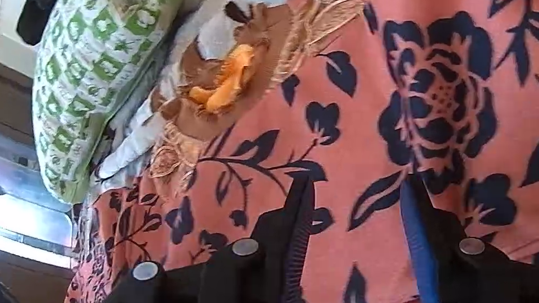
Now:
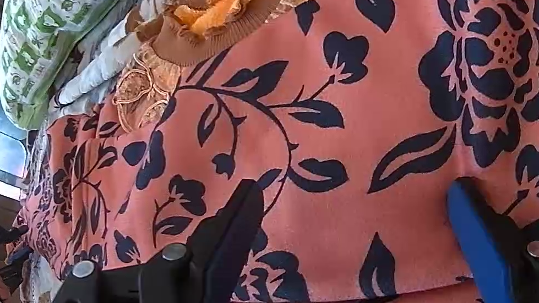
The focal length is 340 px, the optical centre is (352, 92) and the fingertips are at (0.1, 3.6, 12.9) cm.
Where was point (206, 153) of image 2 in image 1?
[225, 211]
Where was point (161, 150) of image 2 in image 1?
[189, 211]
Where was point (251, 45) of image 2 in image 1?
[251, 120]
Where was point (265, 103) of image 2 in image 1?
[265, 166]
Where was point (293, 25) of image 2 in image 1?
[280, 98]
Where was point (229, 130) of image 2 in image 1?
[240, 191]
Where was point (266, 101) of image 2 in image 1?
[266, 165]
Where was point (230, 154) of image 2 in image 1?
[243, 210]
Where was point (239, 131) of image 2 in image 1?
[248, 191]
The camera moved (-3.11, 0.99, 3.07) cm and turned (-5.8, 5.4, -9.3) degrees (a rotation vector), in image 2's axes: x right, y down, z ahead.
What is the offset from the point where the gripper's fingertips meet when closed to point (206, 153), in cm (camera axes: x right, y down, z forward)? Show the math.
In image 1: (225, 211)
Lens distortion: too large to triangulate
Depth: about 15.2 cm
Right of the camera: about -7.1 cm
Down from the camera: about 3.0 cm
Offset = (right, down, depth) - fingertips = (-7.1, 3.0, 15.2) - (0.1, 3.6, 12.9) = (-7.2, -0.6, 2.3) cm
Between the fingers? no
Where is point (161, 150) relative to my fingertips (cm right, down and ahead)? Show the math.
In image 1: (189, 211)
Lens distortion: too large to triangulate
Depth: about 16.0 cm
Right of the camera: about -10.3 cm
Down from the camera: about 3.1 cm
Offset = (right, down, depth) - fingertips = (-10.3, 3.1, 16.0) - (0.1, 3.6, 12.9) = (-10.4, -0.5, 3.1) cm
Between the fingers? no
